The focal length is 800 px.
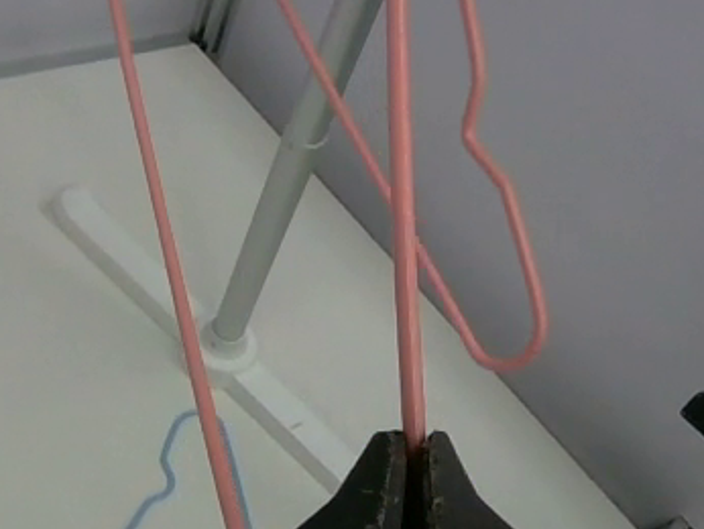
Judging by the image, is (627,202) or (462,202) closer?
(627,202)

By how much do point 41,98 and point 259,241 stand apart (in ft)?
1.177

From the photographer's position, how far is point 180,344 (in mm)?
649

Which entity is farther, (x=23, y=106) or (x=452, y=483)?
(x=23, y=106)

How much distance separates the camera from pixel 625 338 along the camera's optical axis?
71.4 centimetres

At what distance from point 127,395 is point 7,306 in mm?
113

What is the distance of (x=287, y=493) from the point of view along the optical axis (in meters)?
0.598

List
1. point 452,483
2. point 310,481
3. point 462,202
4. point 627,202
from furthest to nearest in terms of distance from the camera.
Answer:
1. point 462,202
2. point 627,202
3. point 310,481
4. point 452,483

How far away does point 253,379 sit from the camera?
2.067 feet

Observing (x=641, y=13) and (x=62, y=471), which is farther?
(x=641, y=13)

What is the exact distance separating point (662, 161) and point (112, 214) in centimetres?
46.6

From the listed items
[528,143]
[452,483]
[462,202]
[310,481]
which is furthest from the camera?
[462,202]

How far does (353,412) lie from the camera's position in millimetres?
670

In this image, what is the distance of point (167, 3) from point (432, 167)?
0.343 metres

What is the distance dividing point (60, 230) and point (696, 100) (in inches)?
20.52

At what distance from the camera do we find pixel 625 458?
755 millimetres

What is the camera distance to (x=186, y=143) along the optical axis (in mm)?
806

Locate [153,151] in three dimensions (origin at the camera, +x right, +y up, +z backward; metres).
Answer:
(-0.181, 0.102, -0.760)

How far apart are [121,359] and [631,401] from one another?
1.511ft

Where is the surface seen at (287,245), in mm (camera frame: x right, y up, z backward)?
(-60, 17, -768)

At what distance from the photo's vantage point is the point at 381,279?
785mm

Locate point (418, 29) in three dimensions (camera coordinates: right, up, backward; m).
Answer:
(0.062, 0.215, -0.759)

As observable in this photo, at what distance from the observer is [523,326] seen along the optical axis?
2.577ft
